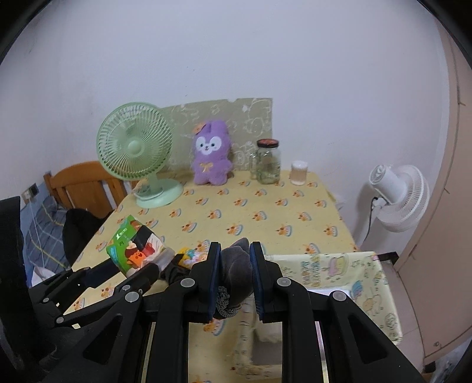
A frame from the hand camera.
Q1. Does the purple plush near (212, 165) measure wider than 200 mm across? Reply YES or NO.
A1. NO

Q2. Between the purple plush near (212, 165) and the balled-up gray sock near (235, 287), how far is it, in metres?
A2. 0.519 m

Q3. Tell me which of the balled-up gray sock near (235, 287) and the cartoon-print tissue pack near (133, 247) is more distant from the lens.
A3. the cartoon-print tissue pack

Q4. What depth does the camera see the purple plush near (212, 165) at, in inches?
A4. 23.0 in

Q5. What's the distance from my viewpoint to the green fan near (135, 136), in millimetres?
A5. 378 mm

